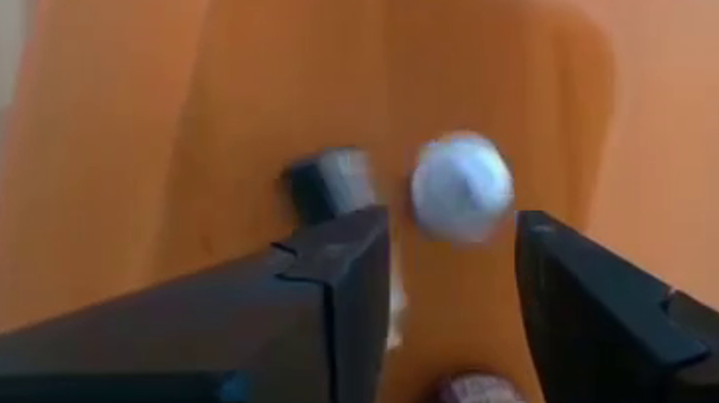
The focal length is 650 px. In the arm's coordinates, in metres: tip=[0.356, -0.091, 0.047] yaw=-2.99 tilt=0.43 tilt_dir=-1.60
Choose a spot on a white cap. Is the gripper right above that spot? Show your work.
White cap: pixel (459, 185)
Where the gripper would land: (427, 214)
Offset right in the picture ≈ 0.007 m
Offset up in the picture ≈ 0.008 m
Picture right, in the arm's axes = (cos(yaw), sin(yaw)) = (cos(-2.99), sin(-2.99)) = (-0.989, -0.151)
Picture up, in the arm's axes = (-sin(yaw), cos(yaw)) = (0.151, -0.989)
Move = offset right × picture right + offset up × picture up = 0.007 × (-0.989, -0.151) + 0.008 × (0.151, -0.989) = (-0.006, -0.009) m
New position = tip + move = (0.356, -0.091) + (-0.006, -0.009) = (0.350, -0.100) m
Distance to move = √((-0.006)² + (-0.009)²) = 0.011 m
Lined up (within 0.02 m)? 0.011 < 0.02, so yes
